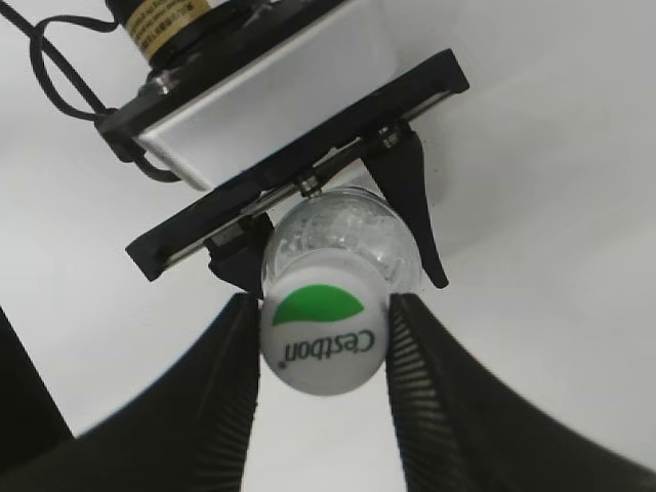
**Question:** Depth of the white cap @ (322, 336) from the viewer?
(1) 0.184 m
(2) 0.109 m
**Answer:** (2) 0.109 m

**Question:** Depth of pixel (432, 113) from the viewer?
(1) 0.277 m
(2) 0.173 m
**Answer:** (1) 0.277 m

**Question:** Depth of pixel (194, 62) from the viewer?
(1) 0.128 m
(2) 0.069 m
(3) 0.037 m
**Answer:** (1) 0.128 m

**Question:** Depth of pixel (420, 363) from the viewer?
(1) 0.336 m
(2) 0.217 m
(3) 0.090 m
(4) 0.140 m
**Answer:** (3) 0.090 m

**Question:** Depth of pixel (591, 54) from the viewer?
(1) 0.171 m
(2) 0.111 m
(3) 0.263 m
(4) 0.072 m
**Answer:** (3) 0.263 m

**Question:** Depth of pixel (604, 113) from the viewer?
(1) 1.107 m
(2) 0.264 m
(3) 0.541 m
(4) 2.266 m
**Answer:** (2) 0.264 m

